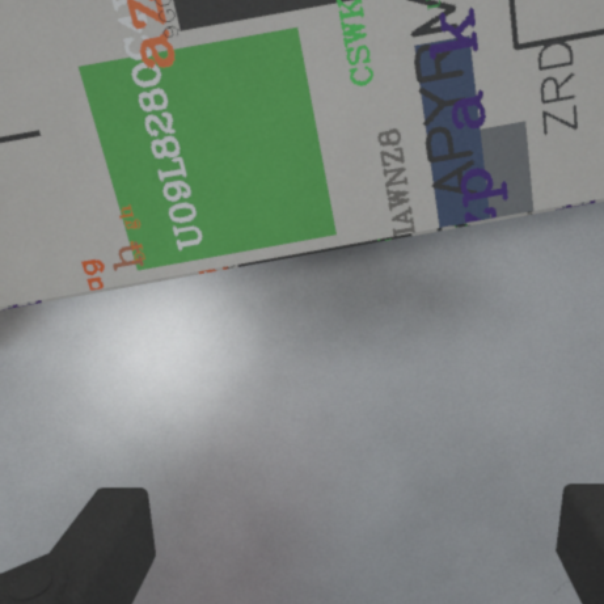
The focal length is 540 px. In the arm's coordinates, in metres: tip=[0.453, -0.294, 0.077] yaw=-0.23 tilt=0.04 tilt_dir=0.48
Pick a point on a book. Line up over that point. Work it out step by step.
Book: at (315, 97)
Spot straight below the gripper: (349, 372)
Error right in the image ≈ -0.009 m
Error up in the image ≈ 0.076 m
Image right, in the arm's axes = (cos(yaw), sin(yaw)) = (cos(-0.23), sin(-0.23)) = (0.974, -0.228)
Image up, in the arm's axes = (-sin(yaw), cos(yaw)) = (0.228, 0.974)
Move = error right · image right + error up · image up = -0.009 · (0.974, -0.228) + 0.076 · (0.228, 0.974) = (0.009, 0.076) m
Target = tip + move = (0.453, -0.294) + (0.009, 0.076) = (0.462, -0.218) m
Distance to move = √(0.009² + 0.076²) = 0.077 m
Lined up before the move (within 0.02 m)? 0.077 ≥ 0.02, so no
